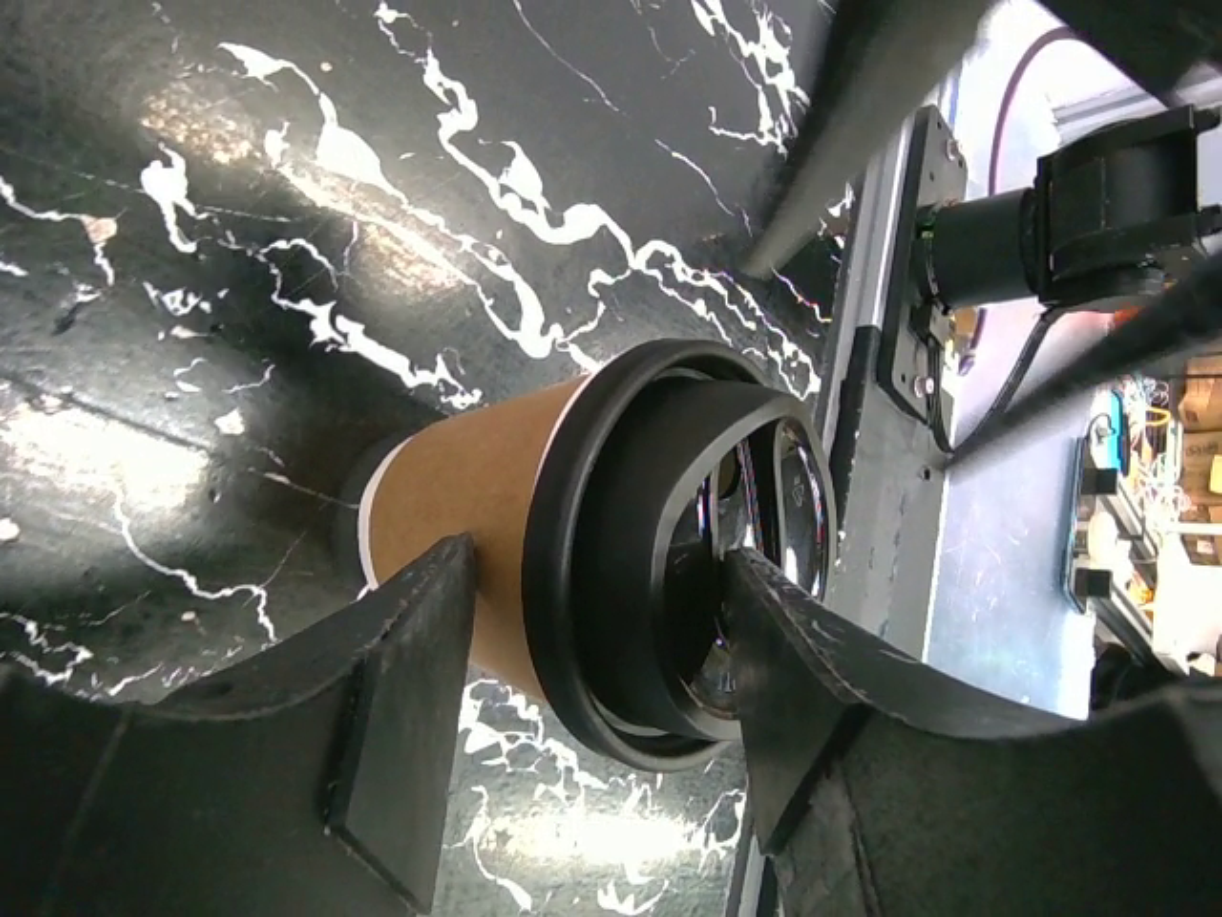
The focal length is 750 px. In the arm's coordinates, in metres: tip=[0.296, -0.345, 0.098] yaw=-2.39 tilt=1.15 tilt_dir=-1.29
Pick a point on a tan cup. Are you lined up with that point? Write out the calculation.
Tan cup: pixel (464, 476)
Where the gripper would land if it went straight down: (604, 562)
Offset right in the picture ≈ -0.016 m
Offset up in the picture ≈ 0.018 m
Picture right, in the arm's axes = (cos(yaw), sin(yaw)) = (cos(-2.39), sin(-2.39)) = (-0.731, -0.683)
Picture up, in the arm's axes = (-sin(yaw), cos(yaw)) = (0.683, -0.731)
Move = offset right · picture right + offset up · picture up = -0.016 · (-0.731, -0.683) + 0.018 · (0.683, -0.731) = (0.024, -0.002) m
Goal = tip + move = (0.296, -0.345) + (0.024, -0.002) = (0.320, -0.347) m
Distance to move = √(0.024² + (-0.002)²) = 0.024 m
Lined up (within 0.02 m)? 0.024 ≥ 0.02, so no
